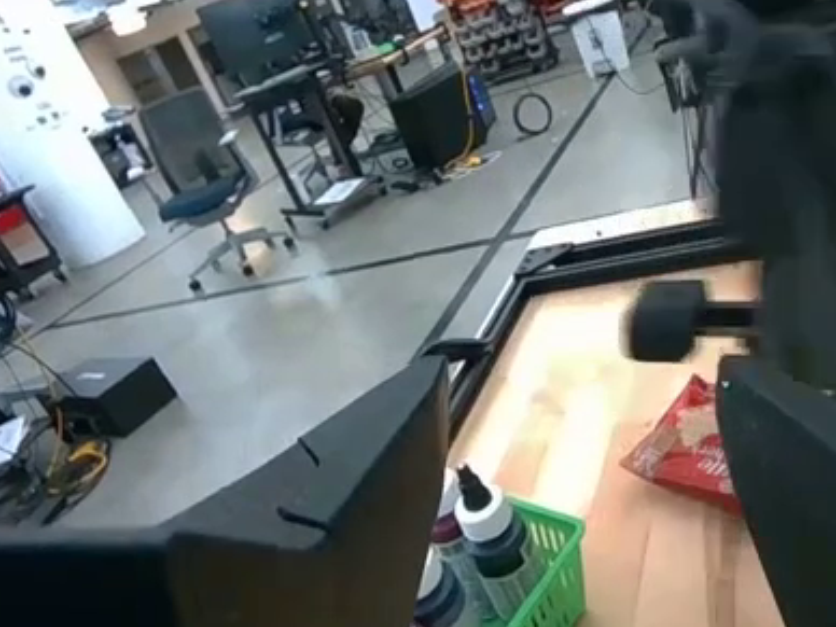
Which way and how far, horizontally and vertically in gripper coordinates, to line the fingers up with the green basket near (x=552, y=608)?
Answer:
Right: 0.2 inches, then down: 9.6 inches
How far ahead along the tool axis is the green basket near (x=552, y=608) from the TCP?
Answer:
Approximately 7.3 inches
